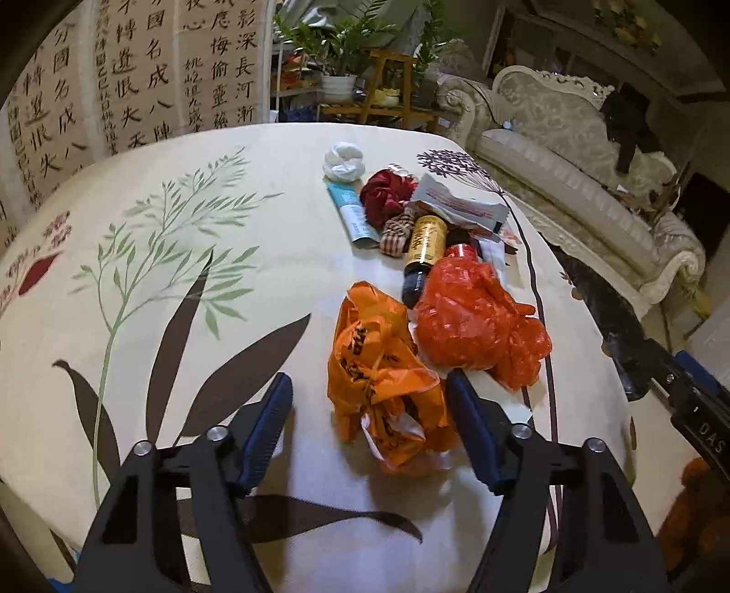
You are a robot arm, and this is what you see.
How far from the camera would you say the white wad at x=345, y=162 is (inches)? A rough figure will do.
9 inches
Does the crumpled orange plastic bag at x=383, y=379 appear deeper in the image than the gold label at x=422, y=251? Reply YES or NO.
NO
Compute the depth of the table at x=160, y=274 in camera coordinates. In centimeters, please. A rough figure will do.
15 centimeters
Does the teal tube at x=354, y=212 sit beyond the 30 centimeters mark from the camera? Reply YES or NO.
NO
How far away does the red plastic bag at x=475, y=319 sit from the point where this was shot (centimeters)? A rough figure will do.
11 centimeters
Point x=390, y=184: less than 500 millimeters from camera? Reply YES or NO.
YES
